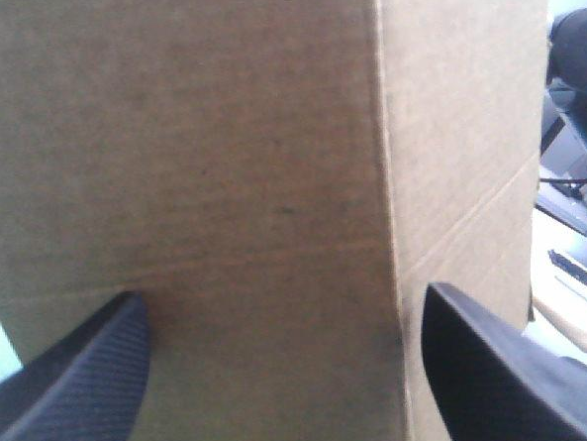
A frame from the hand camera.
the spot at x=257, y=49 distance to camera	3.7 inches
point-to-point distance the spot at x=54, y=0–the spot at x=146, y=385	3.4 inches
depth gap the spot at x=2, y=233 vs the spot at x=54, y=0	0.8 inches
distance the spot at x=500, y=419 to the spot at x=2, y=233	4.3 inches
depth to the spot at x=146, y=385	4.7 inches
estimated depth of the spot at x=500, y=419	3.4 inches
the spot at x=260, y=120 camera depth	3.9 inches
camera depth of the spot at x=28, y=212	4.4 inches
